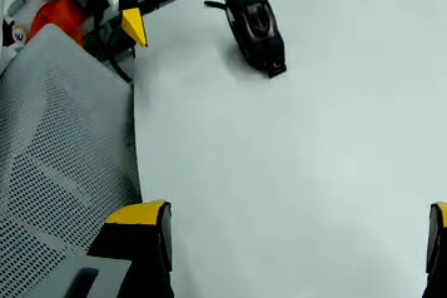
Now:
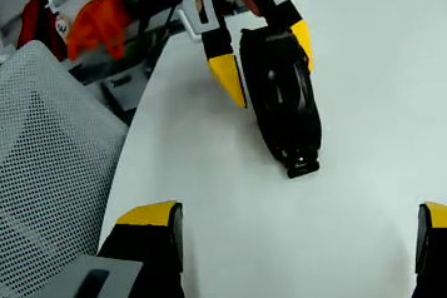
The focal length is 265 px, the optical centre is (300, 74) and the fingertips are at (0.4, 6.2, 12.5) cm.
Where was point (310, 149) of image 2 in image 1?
[280, 58]
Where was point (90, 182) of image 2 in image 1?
[112, 134]
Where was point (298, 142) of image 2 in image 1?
[272, 54]
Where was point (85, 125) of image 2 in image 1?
[101, 88]
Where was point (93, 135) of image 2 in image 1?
[108, 95]
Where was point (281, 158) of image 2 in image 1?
[261, 68]
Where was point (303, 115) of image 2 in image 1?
[274, 35]
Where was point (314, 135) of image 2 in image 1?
[282, 49]
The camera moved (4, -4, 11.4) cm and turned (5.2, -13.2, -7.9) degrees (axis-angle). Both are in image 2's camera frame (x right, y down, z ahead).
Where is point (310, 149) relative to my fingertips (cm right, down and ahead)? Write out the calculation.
In image 1: (280, 58)
Lens distortion: small
Corrected for the turn = (280, 58) rotated by (-5.2, 13.2, 7.9) degrees = (342, 84)
Parallax in y = 84 − 149 = -65 px
Pixels from centre = 84 − 74 = 10 px
Depth = (focal length × move down − pixels from centre × move ahead) / parallax = (265 × (-4) − 10 × 11.4) / (-65) = (-1060 − 114) / (-65) = -1174 / (-65) = 18.1 cm
Right of the camera ≈ 0.7 cm
Down from the camera ≈ 5.3 cm
Offset = (right, down, depth) − fingertips = (0.7, 5.3, 18.1) − (0.4, 6.2, 12.5) = (0.3, -0.9, 5.6) cm
Between the fingers? no
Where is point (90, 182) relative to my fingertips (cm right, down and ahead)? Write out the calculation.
In image 1: (112, 134)
Lens distortion: too large to triangulate
Depth by eye ≈ 18.7 cm
Right of the camera ≈ -20.9 cm
Down from the camera ≈ 10.8 cm
Offset = (right, down, depth) − fingertips = (-20.9, 10.8, 18.7) − (0.4, 6.2, 12.5) = (-21.3, 4.6, 6.2) cm
Between the fingers? no
